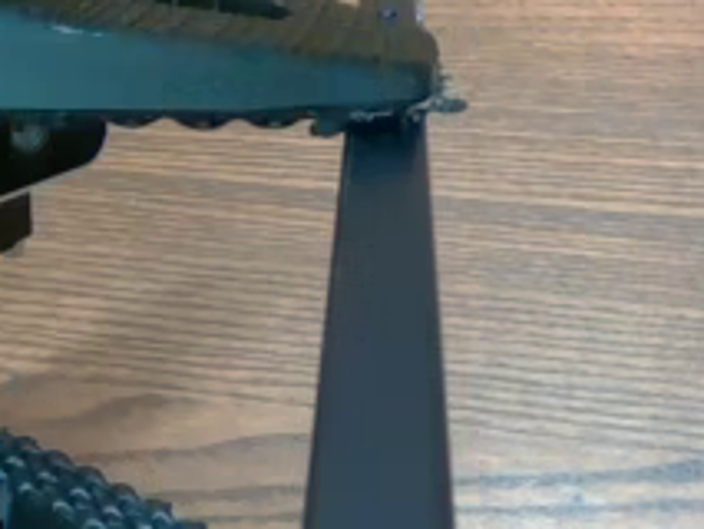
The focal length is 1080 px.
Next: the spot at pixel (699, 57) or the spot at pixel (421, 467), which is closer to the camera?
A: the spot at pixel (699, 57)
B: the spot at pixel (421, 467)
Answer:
B
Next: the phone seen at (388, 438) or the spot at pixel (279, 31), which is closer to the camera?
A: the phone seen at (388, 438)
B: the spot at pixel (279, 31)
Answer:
A
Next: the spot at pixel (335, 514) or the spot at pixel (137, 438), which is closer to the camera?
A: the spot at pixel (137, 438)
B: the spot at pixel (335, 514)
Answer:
B
